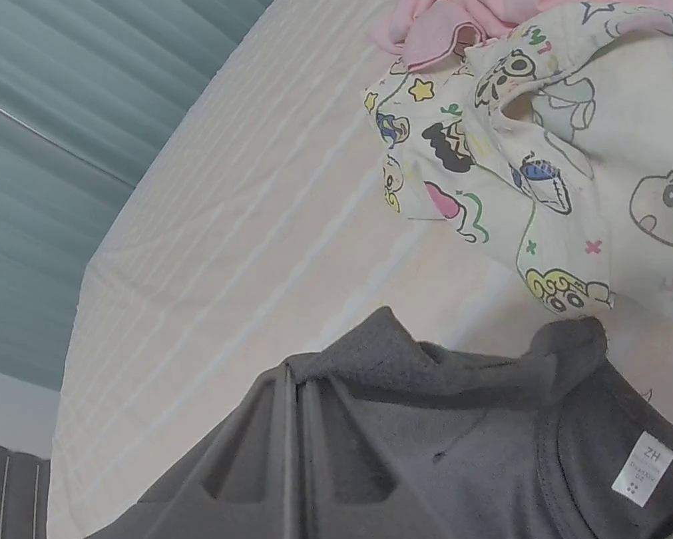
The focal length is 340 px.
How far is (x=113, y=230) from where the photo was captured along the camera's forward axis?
1.05m

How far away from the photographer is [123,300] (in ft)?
2.21

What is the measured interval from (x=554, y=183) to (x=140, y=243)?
83.1cm

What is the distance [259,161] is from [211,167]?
19.2cm

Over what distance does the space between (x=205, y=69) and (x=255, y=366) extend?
134.9 cm

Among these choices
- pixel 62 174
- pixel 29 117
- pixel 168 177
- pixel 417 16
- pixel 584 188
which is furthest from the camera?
pixel 62 174

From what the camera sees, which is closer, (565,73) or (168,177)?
(565,73)

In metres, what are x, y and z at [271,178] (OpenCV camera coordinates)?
(-0.085, -0.120, 0.442)

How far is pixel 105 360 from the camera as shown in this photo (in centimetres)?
61.7

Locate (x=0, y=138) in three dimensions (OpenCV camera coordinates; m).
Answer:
(-1.387, -0.470, 0.943)

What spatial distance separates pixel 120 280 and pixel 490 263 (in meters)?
0.82

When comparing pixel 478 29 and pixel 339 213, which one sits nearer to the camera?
pixel 478 29

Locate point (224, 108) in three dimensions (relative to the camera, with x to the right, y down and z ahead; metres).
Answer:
(-0.261, -0.375, 0.722)

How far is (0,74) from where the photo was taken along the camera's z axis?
0.80 meters

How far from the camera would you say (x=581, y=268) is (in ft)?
0.48

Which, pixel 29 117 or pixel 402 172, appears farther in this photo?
pixel 29 117

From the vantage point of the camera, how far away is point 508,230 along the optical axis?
191 mm

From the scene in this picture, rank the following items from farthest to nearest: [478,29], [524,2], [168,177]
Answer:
1. [168,177]
2. [478,29]
3. [524,2]

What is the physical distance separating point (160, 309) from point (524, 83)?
1.827 feet

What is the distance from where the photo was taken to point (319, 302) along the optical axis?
30.9 centimetres

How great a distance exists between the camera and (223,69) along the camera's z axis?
92.9cm

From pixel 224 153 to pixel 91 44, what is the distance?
3.292 feet

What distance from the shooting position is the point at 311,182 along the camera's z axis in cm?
38.0
